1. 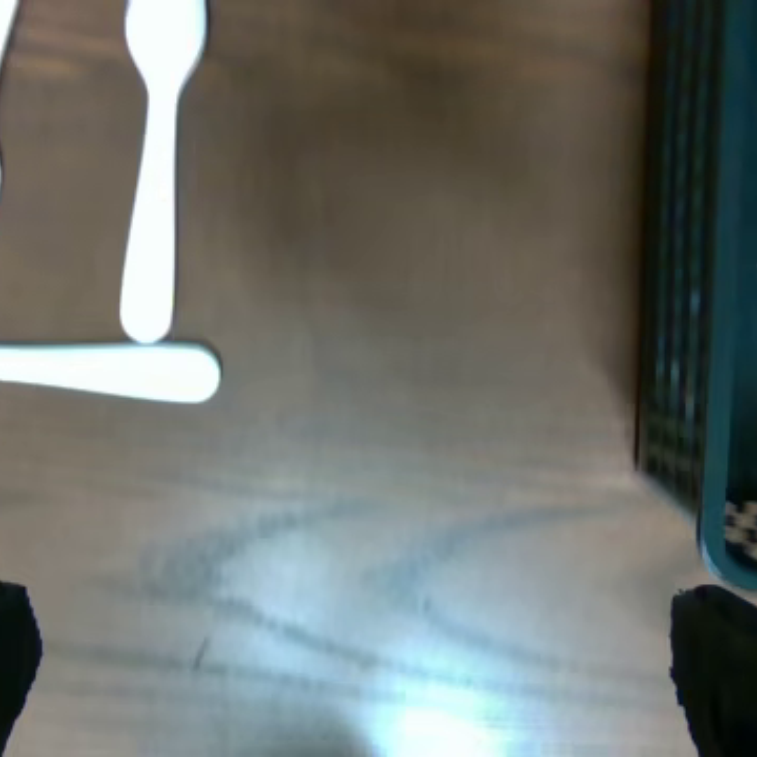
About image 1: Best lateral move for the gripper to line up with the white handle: left.
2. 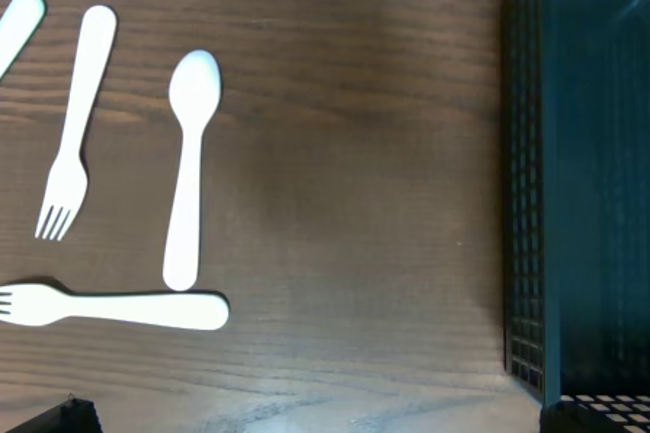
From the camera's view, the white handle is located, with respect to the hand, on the left.
